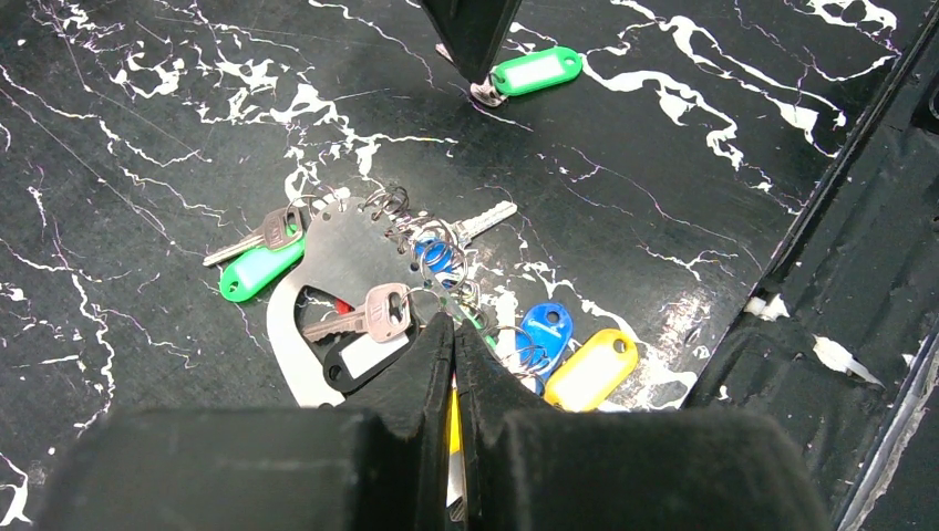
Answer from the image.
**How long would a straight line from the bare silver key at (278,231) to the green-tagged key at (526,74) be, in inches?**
5.9

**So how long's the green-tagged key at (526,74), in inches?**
2.0

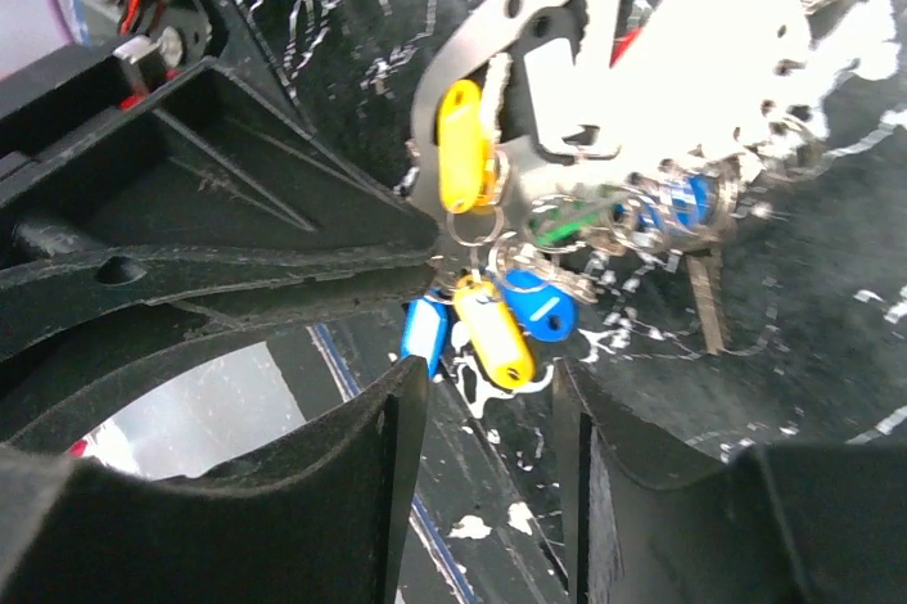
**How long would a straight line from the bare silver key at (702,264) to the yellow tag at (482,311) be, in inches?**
3.4

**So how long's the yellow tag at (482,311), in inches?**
1.9

